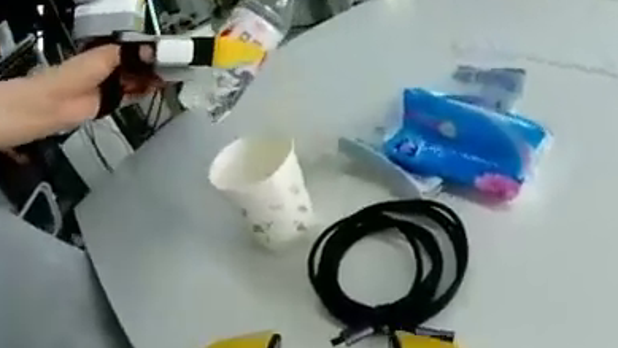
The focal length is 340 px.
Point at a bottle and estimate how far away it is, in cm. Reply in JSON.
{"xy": [261, 19], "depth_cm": 28.1}
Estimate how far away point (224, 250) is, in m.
0.297
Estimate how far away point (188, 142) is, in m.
0.511
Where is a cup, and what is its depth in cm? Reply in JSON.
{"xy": [261, 183], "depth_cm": 21.4}
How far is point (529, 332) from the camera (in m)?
0.162
